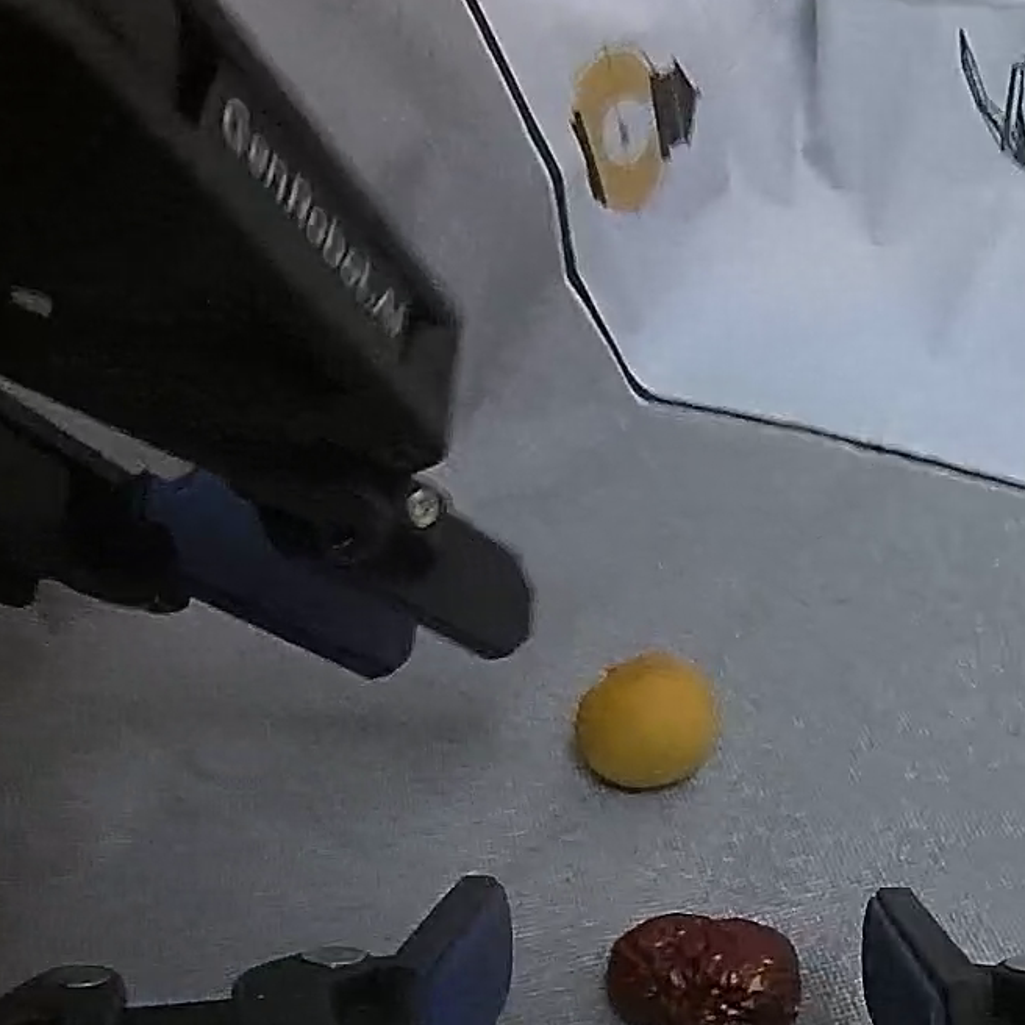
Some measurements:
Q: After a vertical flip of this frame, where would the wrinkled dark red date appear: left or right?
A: Right
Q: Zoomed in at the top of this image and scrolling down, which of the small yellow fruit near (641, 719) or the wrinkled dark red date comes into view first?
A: The small yellow fruit
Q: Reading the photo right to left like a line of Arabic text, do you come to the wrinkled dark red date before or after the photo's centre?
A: Before
